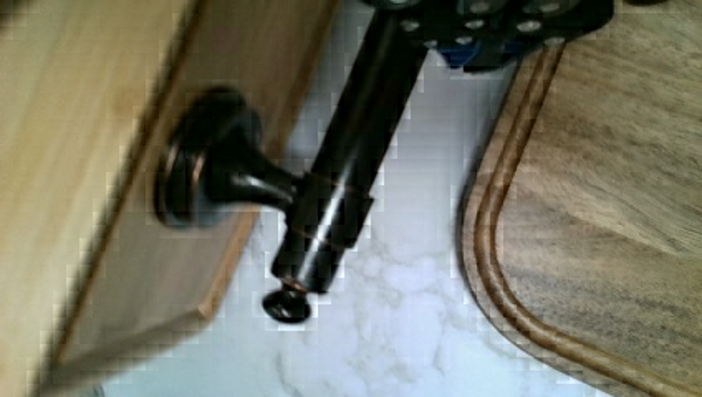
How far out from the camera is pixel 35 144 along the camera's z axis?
12.9 cm

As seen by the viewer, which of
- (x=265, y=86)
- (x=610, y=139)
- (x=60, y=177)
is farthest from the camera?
(x=610, y=139)

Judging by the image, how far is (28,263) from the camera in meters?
0.127

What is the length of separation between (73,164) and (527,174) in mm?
177

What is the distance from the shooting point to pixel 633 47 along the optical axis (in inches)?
8.90

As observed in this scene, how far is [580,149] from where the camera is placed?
22.5 centimetres

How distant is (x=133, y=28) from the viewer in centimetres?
12.8

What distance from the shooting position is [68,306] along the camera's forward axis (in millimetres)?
126

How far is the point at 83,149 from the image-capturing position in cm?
12.8

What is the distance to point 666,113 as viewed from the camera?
222 mm

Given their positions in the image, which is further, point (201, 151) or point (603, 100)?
point (603, 100)

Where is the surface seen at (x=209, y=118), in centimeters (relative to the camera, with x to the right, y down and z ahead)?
(-4.1, -2.1, 14.1)

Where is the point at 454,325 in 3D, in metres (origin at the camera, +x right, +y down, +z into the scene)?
(0.045, 0.062, 0.238)

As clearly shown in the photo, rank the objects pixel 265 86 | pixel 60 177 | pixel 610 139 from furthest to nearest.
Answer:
pixel 610 139
pixel 265 86
pixel 60 177

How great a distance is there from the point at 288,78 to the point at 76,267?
11.8 centimetres

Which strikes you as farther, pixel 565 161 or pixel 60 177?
pixel 565 161

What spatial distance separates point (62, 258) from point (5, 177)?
26 mm

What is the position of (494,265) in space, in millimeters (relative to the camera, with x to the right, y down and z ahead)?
(60, 32, 227)

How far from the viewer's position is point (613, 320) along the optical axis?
21.9 cm

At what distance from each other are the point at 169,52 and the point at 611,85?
7.36 inches

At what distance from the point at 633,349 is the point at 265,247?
17.0 cm

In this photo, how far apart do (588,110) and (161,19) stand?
180 mm
